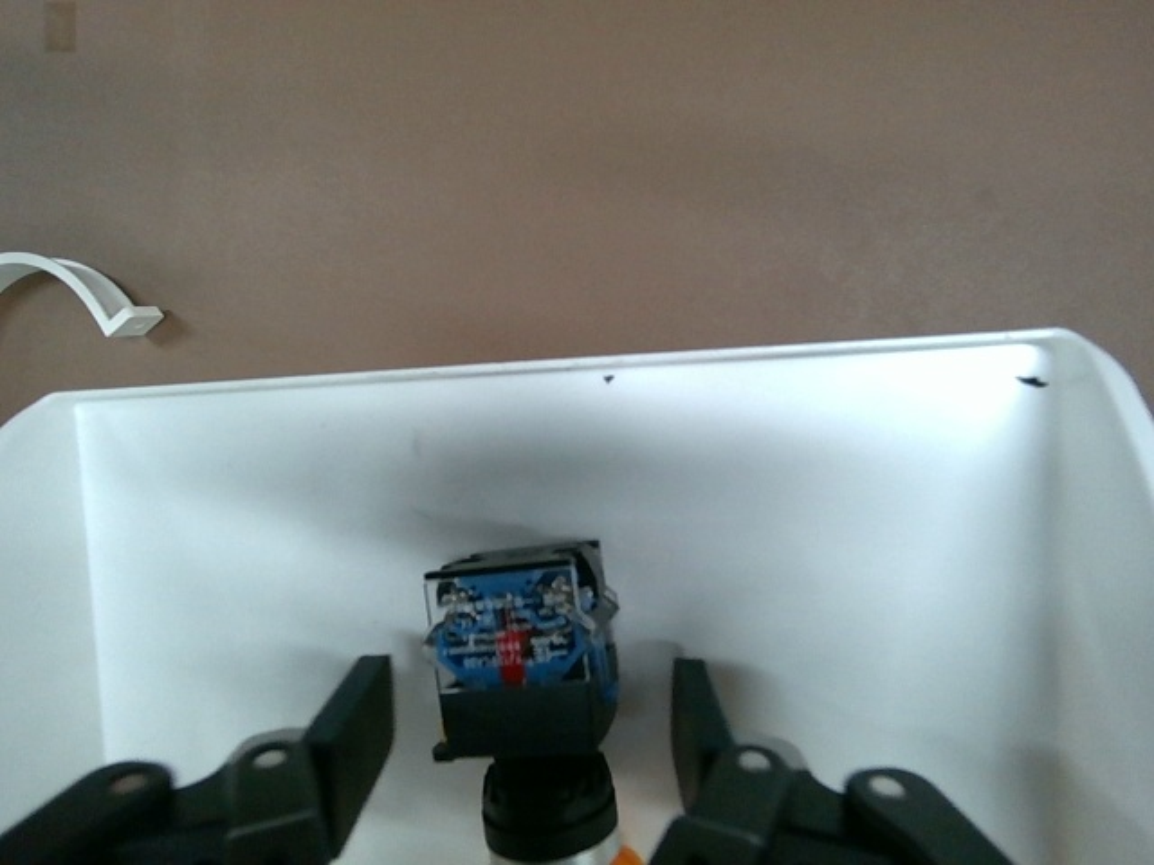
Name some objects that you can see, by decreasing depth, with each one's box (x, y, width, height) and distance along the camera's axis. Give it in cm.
- white curved plastic piece: [0, 252, 164, 85], 41.5 cm
- white plastic bin: [0, 332, 1154, 533], 15.4 cm

